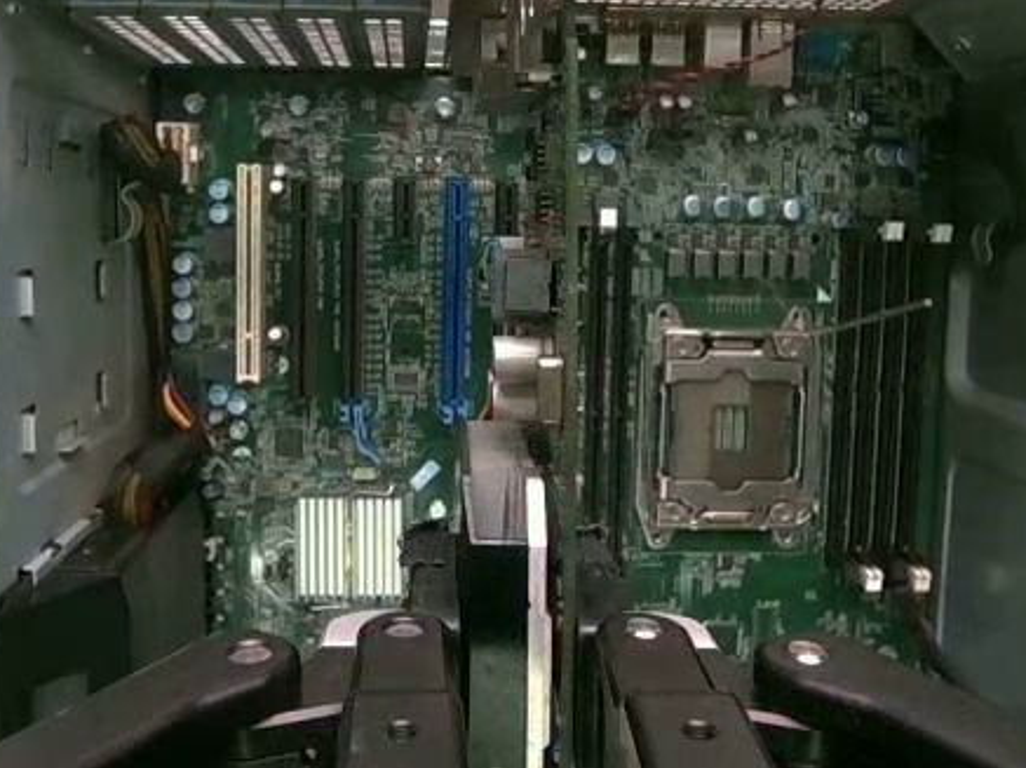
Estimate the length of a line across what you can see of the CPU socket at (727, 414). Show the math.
Actual size ≈ 8.3 cm
Opposite edges: (727, 332), (727, 529)
Size in the image = 529 - 332 = 197 px
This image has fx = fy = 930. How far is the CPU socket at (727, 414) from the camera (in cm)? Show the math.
Depth = focal length × actual size / size in the image = 930 × 8.3 / 197 = 39.2 cm
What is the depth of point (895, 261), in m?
0.380
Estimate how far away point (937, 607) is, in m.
0.390
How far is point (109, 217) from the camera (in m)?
0.325
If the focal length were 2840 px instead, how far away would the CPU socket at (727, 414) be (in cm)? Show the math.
Depth = focal length × actual size / size in the image = 2840 × 8.3 / 197 = 119.7 cm
